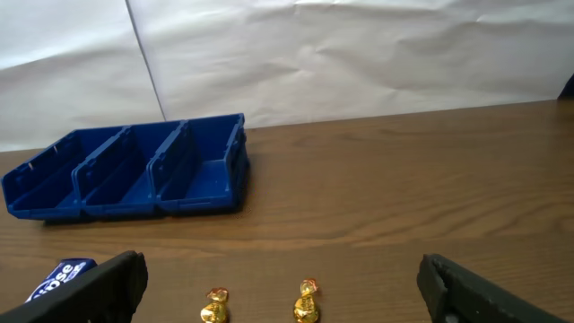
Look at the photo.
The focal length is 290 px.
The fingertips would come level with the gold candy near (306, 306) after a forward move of 92 millimeters.
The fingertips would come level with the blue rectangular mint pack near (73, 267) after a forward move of 140 millimeters.
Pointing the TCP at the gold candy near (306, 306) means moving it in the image down.
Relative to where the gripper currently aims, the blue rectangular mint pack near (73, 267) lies 225 millimeters left and 166 millimeters down.
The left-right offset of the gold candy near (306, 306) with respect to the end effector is 16 millimeters right.
